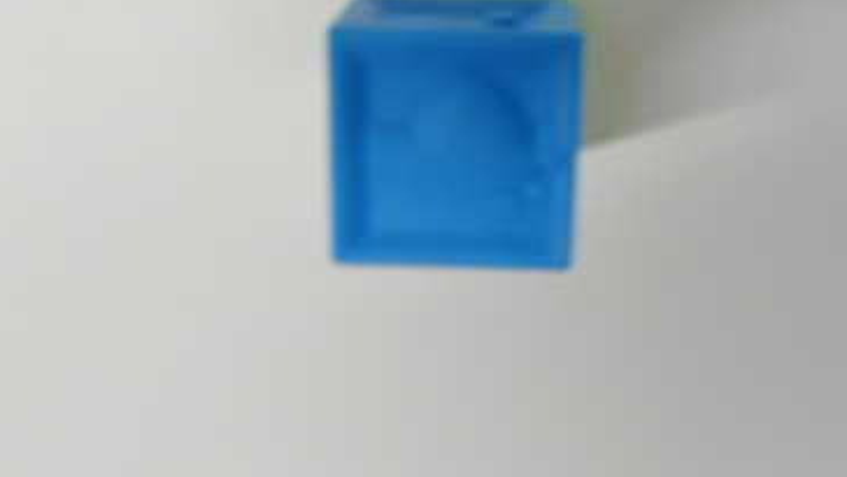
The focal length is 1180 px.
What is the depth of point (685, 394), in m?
0.379
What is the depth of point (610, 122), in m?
0.354
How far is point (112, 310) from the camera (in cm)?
37.4
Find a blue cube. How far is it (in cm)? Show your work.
Position in the image: (454, 89)
Endpoints: (335, 128), (581, 132)
Size in pixels = √((581 − 335)² + (132 − 128)²) = 246 px
Real size ≈ 5.2 cm
Depth = focal length × real size / size in pixels = 1180 × 5.2 / 246 = 24.9 cm
